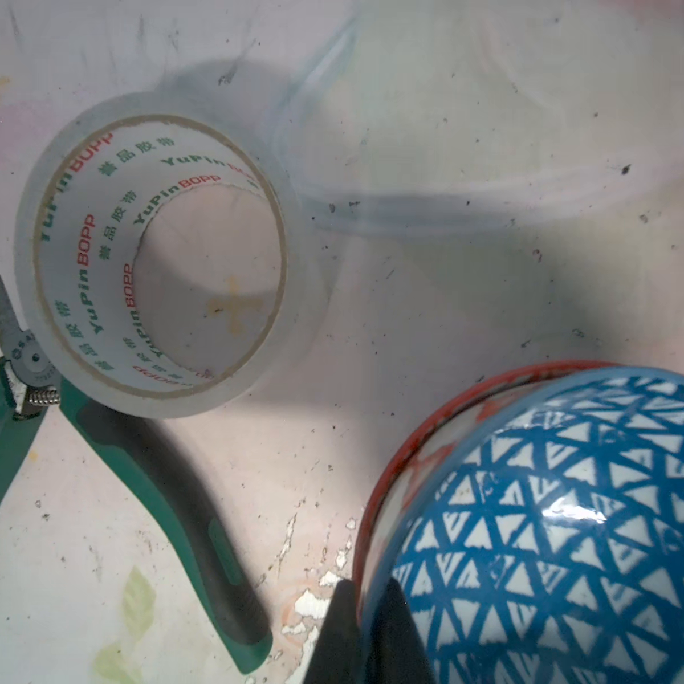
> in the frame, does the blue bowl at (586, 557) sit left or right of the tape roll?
Right.
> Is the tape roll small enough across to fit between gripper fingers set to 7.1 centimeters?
No.
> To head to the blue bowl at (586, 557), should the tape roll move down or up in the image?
Down.
